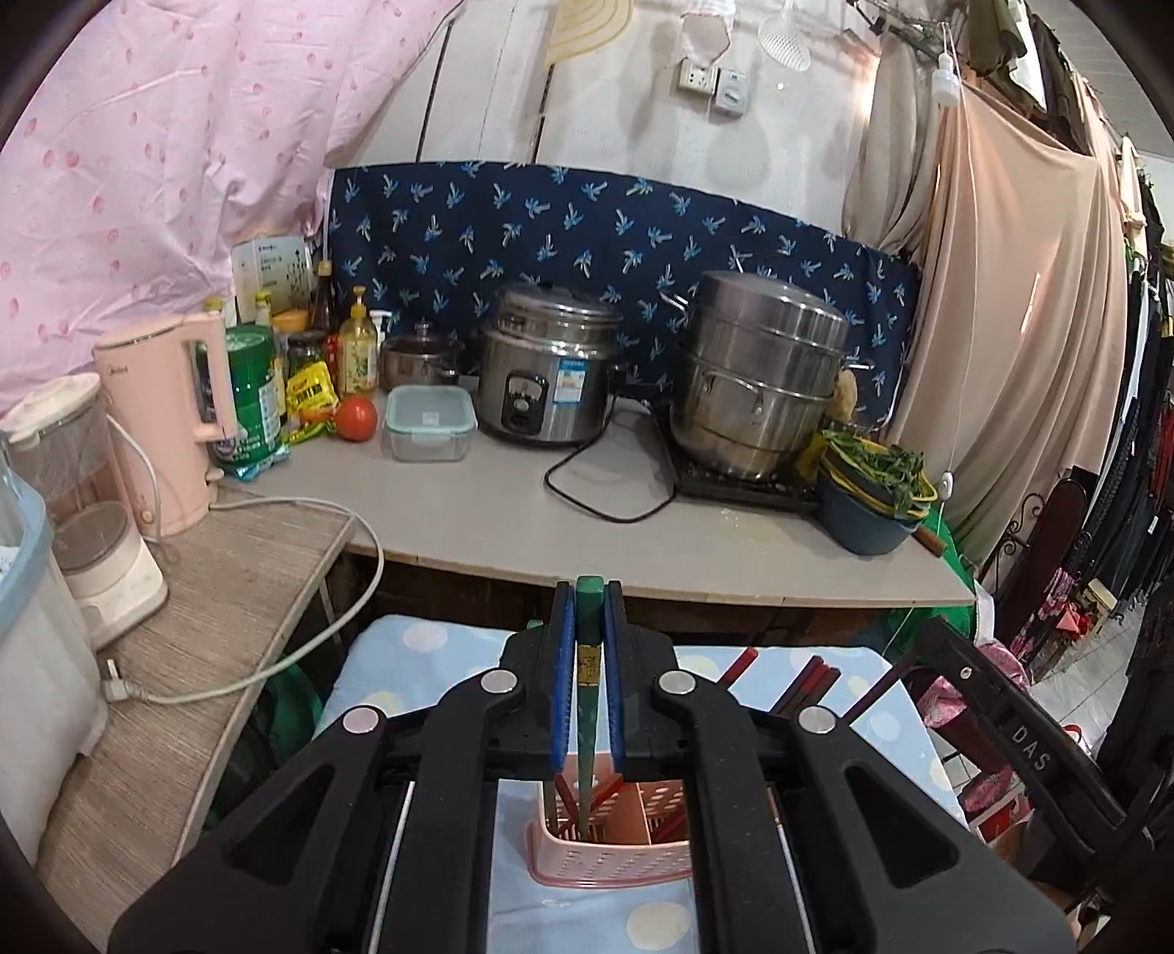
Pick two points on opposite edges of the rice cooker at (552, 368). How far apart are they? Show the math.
Real size ≈ 22.9 cm
Edges: (482, 358), (614, 377)
Apparent size = √((614 - 482)² + (377 - 358)²) = 133 px
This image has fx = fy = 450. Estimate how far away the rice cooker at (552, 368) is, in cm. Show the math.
Distance = focal length × real size / apparent size = 450 × 22.9 / 133 = 77.5 cm
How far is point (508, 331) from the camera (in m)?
0.708
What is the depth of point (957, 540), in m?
1.055
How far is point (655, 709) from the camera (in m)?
0.078
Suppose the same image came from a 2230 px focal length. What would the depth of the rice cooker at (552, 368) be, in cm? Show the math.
Distance = focal length × real size / apparent size = 2230 × 22.9 / 133 = 384.0 cm
